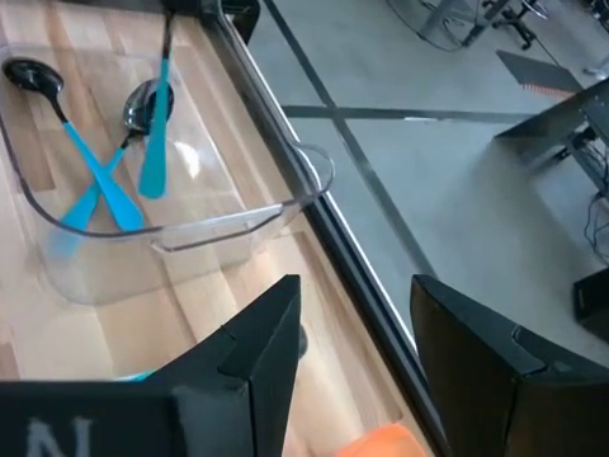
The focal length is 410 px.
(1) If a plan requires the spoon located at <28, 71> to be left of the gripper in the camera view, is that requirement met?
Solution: Yes
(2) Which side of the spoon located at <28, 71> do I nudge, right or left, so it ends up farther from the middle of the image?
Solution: Right
